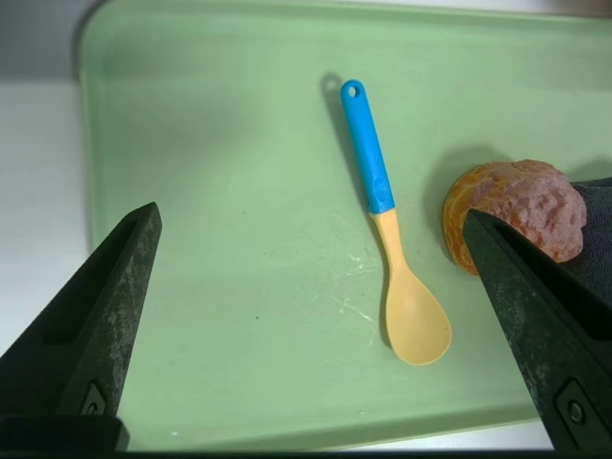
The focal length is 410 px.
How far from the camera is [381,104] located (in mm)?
254

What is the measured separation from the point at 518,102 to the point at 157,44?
228 millimetres

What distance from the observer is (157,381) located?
0.240 meters

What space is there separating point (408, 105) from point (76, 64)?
0.192m

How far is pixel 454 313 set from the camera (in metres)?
0.283

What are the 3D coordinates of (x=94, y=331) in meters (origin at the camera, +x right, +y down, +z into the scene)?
(-0.040, 0.019, 0.074)

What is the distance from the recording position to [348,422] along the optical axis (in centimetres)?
27.4

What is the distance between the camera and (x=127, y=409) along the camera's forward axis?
0.237 m

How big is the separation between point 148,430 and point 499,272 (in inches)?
8.96

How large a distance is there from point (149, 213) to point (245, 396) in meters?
0.179

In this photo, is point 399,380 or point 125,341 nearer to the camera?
point 125,341

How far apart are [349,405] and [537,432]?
0.153 metres

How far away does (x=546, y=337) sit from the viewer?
3.40 inches

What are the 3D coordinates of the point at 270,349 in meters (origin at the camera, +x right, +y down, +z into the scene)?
(-0.022, 0.074, 0.255)

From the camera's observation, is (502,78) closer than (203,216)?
No

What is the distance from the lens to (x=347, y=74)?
247 millimetres

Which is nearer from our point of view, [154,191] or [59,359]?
[59,359]

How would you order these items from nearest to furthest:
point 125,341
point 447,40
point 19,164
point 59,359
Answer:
point 59,359, point 125,341, point 19,164, point 447,40

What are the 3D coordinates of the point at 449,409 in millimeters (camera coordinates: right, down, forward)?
(100, 126, 292)

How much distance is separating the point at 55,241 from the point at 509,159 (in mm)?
285

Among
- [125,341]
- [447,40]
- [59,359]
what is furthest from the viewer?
[447,40]

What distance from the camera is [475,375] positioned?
293mm

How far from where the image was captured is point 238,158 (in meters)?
0.237
